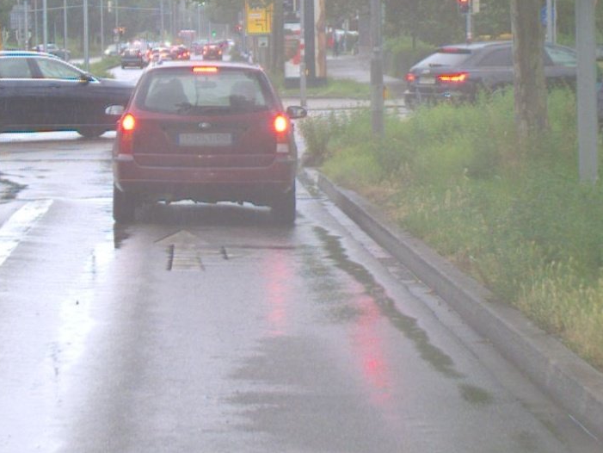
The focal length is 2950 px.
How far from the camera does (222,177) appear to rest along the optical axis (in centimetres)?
2616

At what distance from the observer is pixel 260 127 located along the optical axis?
85.7 ft

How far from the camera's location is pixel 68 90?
1055 inches

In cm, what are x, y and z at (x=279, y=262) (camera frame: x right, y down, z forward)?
(-20, 33, 2692)

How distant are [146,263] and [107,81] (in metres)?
1.68

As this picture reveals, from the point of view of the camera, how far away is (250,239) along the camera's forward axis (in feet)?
88.6

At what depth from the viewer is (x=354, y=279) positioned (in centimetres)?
2699

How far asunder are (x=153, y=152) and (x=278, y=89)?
4.28 ft

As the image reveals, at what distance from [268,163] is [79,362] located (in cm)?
256

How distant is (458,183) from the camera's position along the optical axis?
27359 millimetres

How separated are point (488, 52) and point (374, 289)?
7.86 feet

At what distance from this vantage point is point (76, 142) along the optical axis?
27.0m

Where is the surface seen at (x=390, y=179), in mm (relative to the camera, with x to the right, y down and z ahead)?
(905, -480, 30271)

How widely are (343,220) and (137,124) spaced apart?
2.09m

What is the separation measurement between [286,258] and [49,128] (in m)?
2.47

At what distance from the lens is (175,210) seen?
2708 centimetres

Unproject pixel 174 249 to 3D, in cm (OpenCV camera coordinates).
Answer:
(-116, 21, 2697)

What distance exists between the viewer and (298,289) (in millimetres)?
26761
